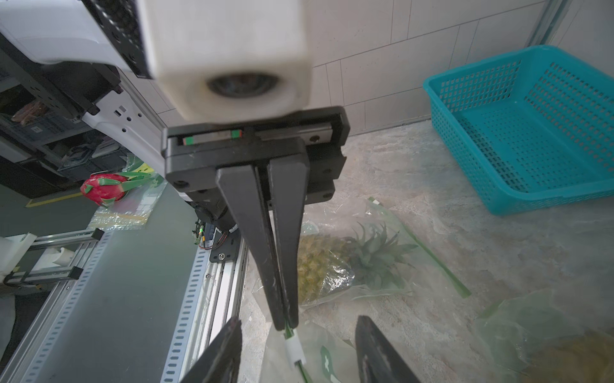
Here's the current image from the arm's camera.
What's the depth to point column 172, row 265? Answer in cm. -> ~56.1 cm
distance from point column 383, row 129 to point column 434, row 243? Answer in cm. -> ~34.1 cm
Tell me how far into the scene point column 355, row 81 sits, measured from the camera. Answer in cm. -> ~60.2 cm
Tell which is farther away: point column 434, row 243 or point column 54, row 298. -> Point column 54, row 298
Which one is more in the foreground, point column 161, row 237 or point column 526, row 201? -> Point column 526, row 201
Give me the range from the camera to point column 383, row 129. Answer in cm. -> ~62.2 cm
